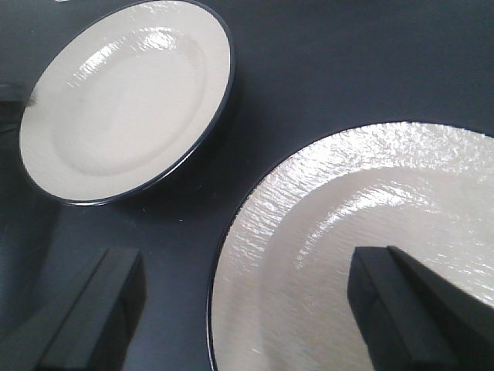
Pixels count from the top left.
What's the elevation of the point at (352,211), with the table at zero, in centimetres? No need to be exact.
roughly 4 cm
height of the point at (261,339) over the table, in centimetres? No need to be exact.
roughly 4 cm
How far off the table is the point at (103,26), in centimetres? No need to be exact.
roughly 6 cm
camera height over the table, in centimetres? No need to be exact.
roughly 28 cm
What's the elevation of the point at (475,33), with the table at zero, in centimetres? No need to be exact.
roughly 0 cm
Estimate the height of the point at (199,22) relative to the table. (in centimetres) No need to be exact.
roughly 6 cm
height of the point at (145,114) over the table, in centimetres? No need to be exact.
roughly 4 cm
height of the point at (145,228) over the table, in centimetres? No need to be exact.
roughly 0 cm
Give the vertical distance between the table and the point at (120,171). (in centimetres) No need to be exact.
roughly 5 cm
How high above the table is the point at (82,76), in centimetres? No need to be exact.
roughly 4 cm
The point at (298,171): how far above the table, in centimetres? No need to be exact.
roughly 5 cm
